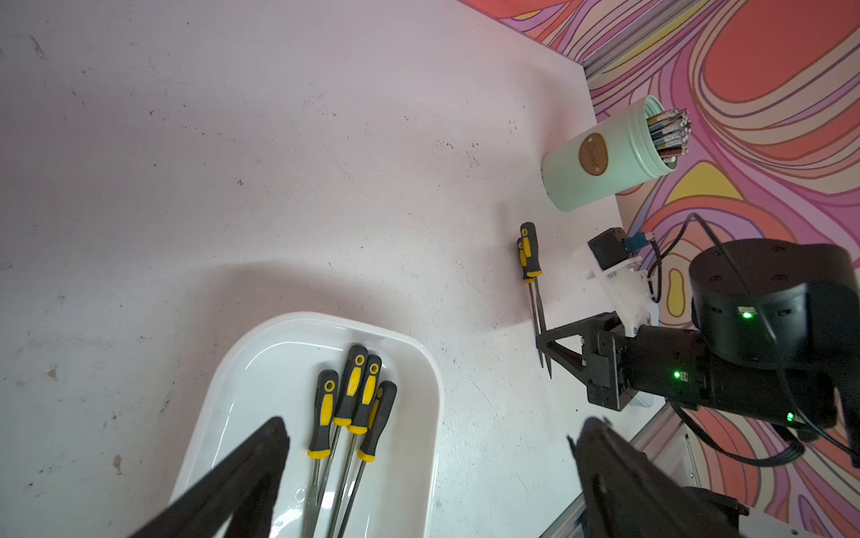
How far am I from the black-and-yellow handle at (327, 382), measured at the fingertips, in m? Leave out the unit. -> 0.180
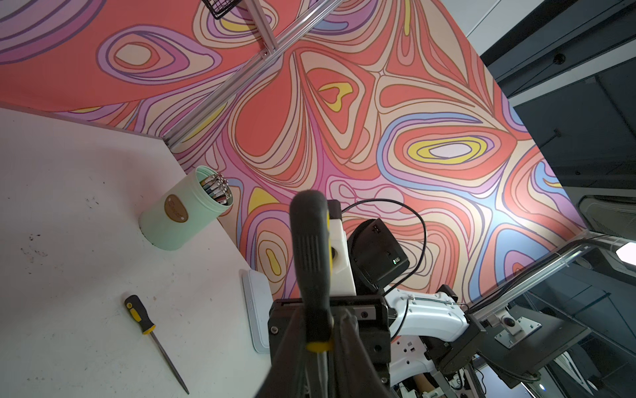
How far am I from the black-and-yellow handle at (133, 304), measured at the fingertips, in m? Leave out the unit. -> 0.397
